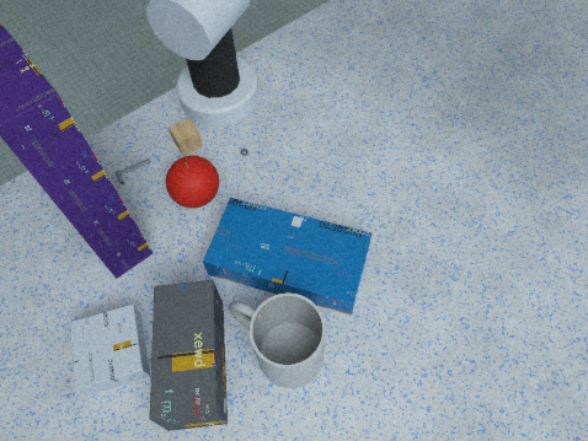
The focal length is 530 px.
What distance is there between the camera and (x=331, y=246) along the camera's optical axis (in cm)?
61.3

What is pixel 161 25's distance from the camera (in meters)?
0.63

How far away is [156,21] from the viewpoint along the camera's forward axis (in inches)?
24.60

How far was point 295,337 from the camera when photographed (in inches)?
23.64

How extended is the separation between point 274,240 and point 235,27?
1.40 meters

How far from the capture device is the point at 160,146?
0.74 m

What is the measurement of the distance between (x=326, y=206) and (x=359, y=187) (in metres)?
0.05

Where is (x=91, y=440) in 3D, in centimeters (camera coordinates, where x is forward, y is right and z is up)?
(56.0, -20.9, -22.7)

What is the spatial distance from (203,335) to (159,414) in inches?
3.17

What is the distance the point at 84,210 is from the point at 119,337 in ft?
0.48

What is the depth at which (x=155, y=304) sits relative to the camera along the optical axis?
0.55m

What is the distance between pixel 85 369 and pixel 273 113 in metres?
0.41

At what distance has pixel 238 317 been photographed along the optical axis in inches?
22.79

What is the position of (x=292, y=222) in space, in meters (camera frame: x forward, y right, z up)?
(0.630, -0.002, -0.003)

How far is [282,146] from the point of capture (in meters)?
0.73

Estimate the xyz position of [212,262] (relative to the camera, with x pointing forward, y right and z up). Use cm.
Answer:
(60.9, -9.3, -4.7)

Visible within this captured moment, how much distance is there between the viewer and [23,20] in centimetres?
187.9
